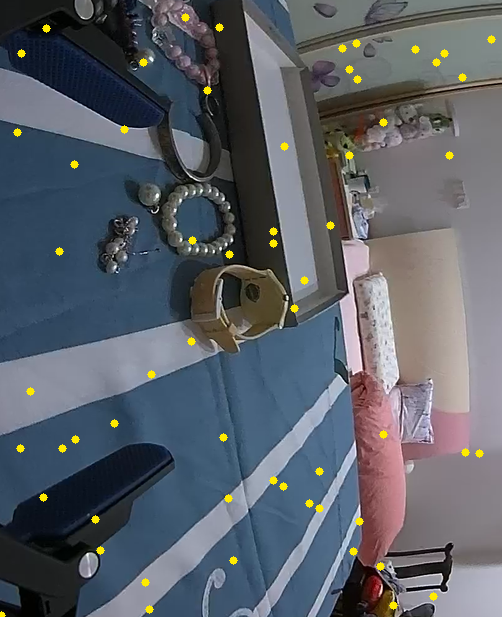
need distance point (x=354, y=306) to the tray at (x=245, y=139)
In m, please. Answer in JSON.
{"answer_m": 1.65}

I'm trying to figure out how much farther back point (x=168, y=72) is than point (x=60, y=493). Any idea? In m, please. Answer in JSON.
{"answer_m": 0.16}

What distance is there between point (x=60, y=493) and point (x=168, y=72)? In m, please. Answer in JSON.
{"answer_m": 0.27}

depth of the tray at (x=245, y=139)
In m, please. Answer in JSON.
{"answer_m": 0.29}

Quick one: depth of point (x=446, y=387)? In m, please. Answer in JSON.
{"answer_m": 2.14}

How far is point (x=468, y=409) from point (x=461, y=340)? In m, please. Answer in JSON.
{"answer_m": 0.47}

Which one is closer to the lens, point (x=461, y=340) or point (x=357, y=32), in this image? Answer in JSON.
{"answer": "point (x=357, y=32)"}

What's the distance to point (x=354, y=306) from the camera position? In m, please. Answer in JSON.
{"answer_m": 1.85}

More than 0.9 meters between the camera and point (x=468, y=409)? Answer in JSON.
{"answer": true}

